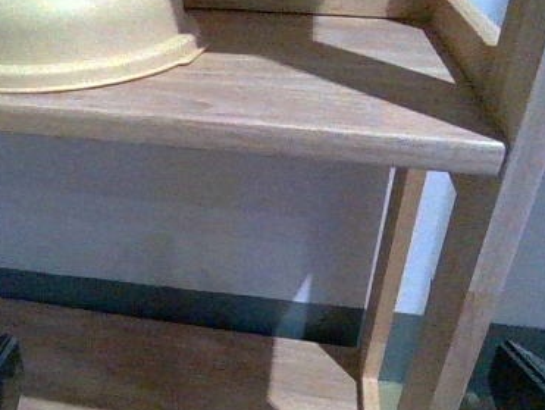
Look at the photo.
1. How far away from the viewer does pixel (462, 27) sit, in inches?
16.9
2. Is pixel (13, 115) in front of pixel (456, 272), as seen from the camera? Answer yes or no.
yes
3. Give the 3D distance separating pixel (400, 124) and pixel (425, 85). Use inches.
2.8
